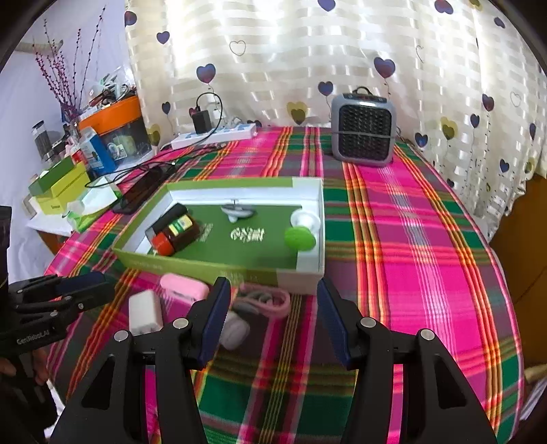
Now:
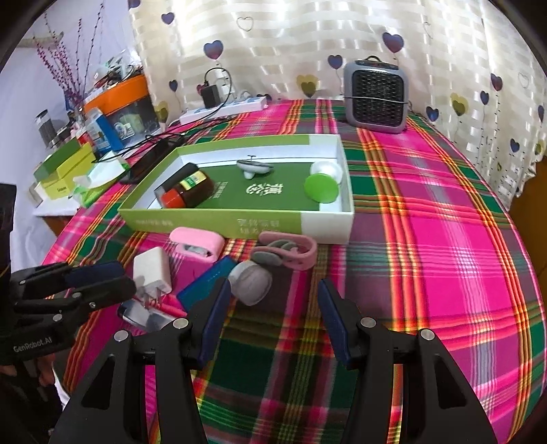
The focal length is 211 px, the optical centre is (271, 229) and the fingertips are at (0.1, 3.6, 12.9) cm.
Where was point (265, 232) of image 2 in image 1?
[245, 283]
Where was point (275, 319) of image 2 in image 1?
[252, 360]
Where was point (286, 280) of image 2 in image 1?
[262, 329]
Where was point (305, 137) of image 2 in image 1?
[289, 180]
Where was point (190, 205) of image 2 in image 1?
[178, 248]
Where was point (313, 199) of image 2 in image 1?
[292, 248]
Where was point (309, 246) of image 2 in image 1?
[283, 298]
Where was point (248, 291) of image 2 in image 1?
[228, 338]
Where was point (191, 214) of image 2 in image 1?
[178, 264]
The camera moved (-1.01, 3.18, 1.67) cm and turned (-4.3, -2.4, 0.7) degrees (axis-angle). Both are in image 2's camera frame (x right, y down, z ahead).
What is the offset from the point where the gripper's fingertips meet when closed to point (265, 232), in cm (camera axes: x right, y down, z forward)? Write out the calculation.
Same point in image 1: (245, 283)
Lens distortion: too large to triangulate
Depth ≈ 16.5 cm
Right of the camera = (x - centre x) × depth / focal length = (265 - 271) × 16.5 / 211 = -0.5 cm
Down from the camera = (y - centre y) × depth / focal length = (232 - 229) × 16.5 / 211 = 0.2 cm
Offset = (right, down, depth) - fingertips = (-0.5, 0.2, 16.5) - (0.1, 3.6, 12.9) = (-0.6, -3.4, 3.6) cm
Would closing now pinch that exact spot? no
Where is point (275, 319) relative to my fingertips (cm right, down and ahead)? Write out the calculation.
Same point in image 1: (252, 360)
Lens distortion: too large to triangulate
Depth ≈ 13.1 cm
Right of the camera ≈ 0.2 cm
Down from the camera ≈ 6.0 cm
Offset = (right, down, depth) - fingertips = (0.2, 6.0, 13.1) - (0.1, 3.6, 12.9) = (0.1, 2.4, 0.2) cm
Would closing now pinch that exact spot? no
